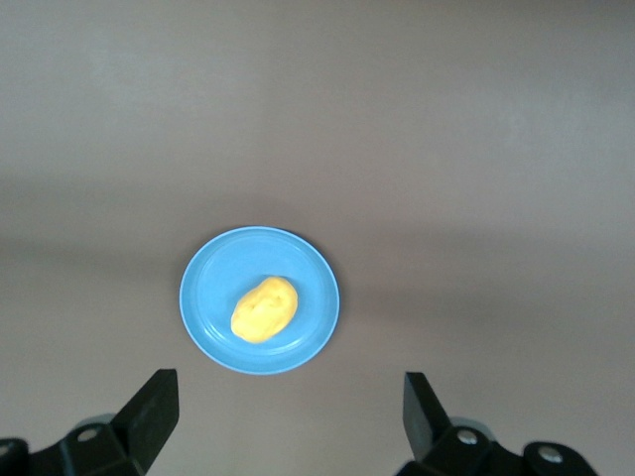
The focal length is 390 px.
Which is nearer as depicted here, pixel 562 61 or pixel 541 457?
pixel 541 457

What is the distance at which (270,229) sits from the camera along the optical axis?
462 millimetres

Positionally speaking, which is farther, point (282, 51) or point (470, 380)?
point (470, 380)

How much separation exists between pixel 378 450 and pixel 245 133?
1.572ft

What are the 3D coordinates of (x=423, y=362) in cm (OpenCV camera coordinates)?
(14.1, 16.8, 52.2)

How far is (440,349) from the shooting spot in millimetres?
518

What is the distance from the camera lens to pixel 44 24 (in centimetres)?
41.9

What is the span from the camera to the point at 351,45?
16.79 inches

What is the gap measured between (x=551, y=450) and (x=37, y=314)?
0.60m

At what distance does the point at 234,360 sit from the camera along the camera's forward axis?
506 millimetres

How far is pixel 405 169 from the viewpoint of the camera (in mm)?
460

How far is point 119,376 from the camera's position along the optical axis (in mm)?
526

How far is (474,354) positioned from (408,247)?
181 mm

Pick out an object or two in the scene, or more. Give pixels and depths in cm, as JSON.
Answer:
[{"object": "potato", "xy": [263, 307], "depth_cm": 45.3}, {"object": "plate", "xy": [204, 297], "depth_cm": 49.1}]

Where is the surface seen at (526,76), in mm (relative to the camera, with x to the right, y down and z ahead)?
(236, -186, 435)

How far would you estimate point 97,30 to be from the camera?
1.382ft

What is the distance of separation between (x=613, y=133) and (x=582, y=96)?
0.196 feet

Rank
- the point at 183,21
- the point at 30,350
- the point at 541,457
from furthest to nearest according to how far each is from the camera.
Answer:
the point at 30,350 → the point at 183,21 → the point at 541,457
